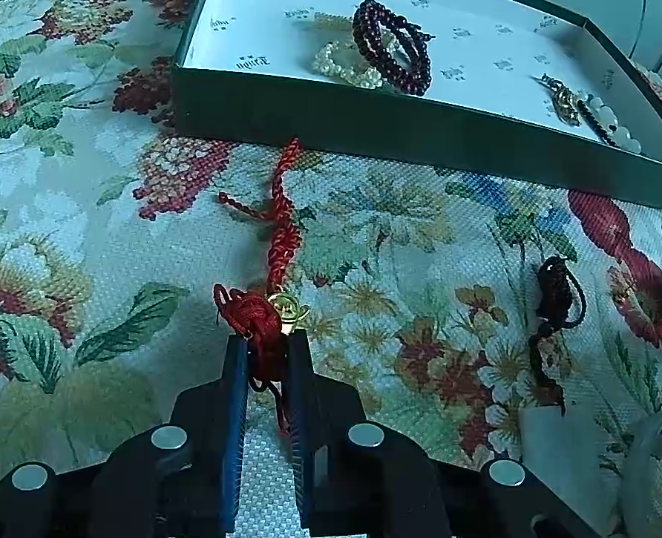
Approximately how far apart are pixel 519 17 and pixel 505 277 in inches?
11.41

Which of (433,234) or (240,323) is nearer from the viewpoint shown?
(240,323)

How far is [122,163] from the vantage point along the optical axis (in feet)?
0.561

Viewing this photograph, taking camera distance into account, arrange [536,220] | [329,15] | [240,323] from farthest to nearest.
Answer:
[329,15] > [536,220] > [240,323]

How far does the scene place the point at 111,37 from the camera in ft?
0.730

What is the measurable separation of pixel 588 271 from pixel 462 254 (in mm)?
71

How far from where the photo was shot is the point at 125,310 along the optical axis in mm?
138

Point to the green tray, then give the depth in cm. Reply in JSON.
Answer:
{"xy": [412, 140], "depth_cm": 19.4}

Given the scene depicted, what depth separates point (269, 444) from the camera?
127 mm

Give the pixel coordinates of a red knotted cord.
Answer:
(280, 220)

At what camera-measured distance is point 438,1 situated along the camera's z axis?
32.7 centimetres

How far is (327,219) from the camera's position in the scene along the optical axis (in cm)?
17.9

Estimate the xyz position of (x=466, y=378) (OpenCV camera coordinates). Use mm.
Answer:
(48, 39, 152)

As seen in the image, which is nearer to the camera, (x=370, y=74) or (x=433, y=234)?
(x=433, y=234)

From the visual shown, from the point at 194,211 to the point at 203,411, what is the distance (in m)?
0.101

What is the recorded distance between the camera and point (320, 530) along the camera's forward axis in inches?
2.60

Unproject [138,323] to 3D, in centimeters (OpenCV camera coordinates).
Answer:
(-6.2, 1.9, 13.7)

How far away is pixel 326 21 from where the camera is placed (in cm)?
25.9

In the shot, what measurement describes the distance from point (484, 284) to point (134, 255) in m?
0.135
